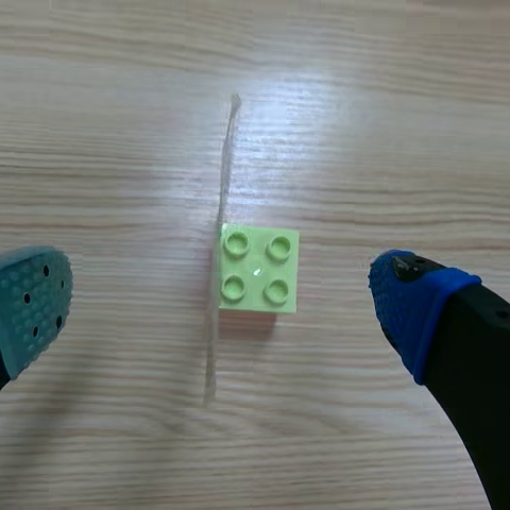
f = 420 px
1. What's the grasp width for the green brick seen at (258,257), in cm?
2.9
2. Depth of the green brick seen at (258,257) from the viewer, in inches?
6.2
